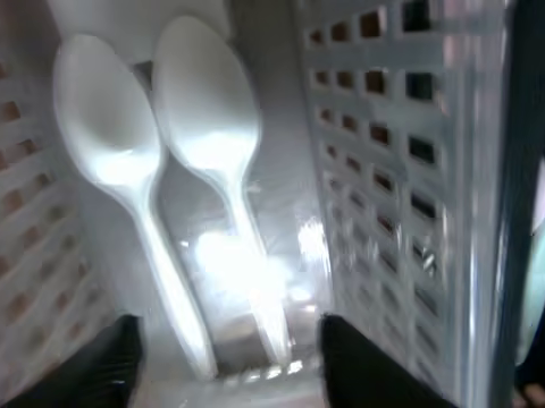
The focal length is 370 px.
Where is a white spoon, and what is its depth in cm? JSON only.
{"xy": [106, 119], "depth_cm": 15.0}
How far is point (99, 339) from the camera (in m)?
0.076
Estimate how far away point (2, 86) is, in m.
0.121
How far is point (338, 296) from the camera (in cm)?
18.1
